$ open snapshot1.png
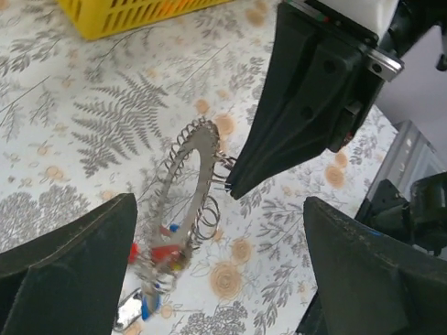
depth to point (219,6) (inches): 23.0
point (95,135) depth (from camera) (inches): 15.7
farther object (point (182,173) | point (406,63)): point (406,63)
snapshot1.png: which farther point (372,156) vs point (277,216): point (372,156)
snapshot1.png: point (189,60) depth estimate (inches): 20.0
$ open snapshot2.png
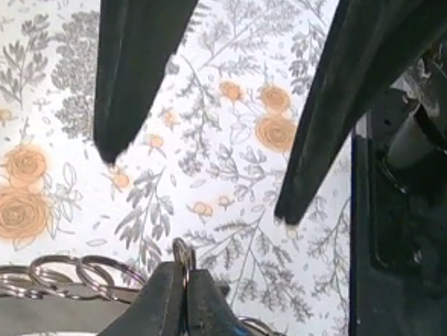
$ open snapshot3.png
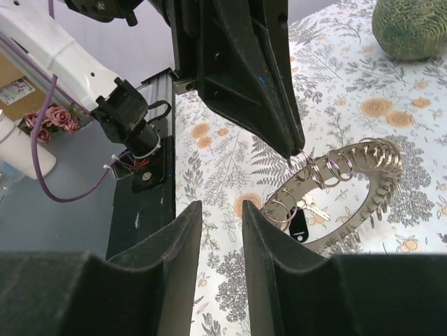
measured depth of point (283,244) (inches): 3.4
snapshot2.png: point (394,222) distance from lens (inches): 18.2
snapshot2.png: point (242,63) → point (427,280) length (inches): 9.6
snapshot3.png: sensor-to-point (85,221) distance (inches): 20.1
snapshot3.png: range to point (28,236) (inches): 21.8
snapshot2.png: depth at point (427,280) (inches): 17.3
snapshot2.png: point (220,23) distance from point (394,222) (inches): 9.7
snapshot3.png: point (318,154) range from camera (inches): 15.3
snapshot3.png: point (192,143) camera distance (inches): 20.6
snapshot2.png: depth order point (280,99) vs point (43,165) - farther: point (280,99)
